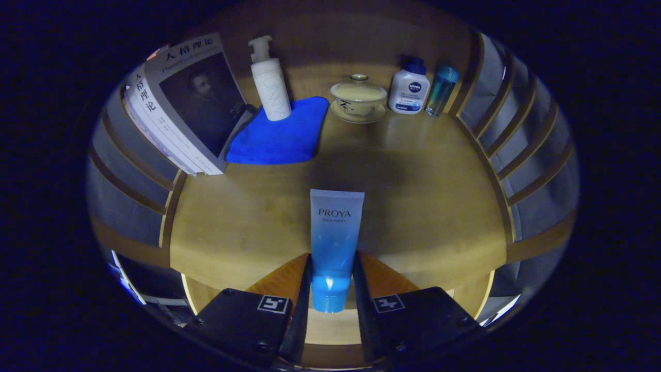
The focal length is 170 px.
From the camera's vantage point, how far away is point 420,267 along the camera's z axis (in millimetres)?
136

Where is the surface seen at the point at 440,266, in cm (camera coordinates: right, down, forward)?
(11.4, 9.7, 13.3)

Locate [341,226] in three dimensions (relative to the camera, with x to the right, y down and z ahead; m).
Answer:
(0.005, 0.032, 0.118)

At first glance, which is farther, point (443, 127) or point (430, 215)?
point (443, 127)

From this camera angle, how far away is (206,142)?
0.168m

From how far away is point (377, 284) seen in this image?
82 mm

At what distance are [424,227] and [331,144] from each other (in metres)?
0.166

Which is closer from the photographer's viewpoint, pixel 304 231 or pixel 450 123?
pixel 304 231

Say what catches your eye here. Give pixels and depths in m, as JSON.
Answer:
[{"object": "teal bottle", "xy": [441, 90], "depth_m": 0.189}, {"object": "white lotion bottle", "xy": [409, 88], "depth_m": 0.185}, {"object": "blue-and-white squeeze tube", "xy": [333, 243], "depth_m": 0.118}, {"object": "wooden countertop", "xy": [413, 206], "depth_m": 0.169}, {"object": "saucer", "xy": [358, 119], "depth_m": 0.220}, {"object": "folded blue cloth", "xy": [281, 134], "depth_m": 0.205}]

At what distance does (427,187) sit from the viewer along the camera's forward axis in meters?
0.180

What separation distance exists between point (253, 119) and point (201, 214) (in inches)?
7.62

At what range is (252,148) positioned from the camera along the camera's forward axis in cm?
19.9

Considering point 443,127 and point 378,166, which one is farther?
point 443,127

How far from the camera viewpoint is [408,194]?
0.177 metres

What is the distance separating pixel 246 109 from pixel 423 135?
0.318m

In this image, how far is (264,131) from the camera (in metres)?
0.213

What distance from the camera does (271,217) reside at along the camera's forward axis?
0.171 meters

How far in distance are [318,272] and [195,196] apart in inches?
8.78
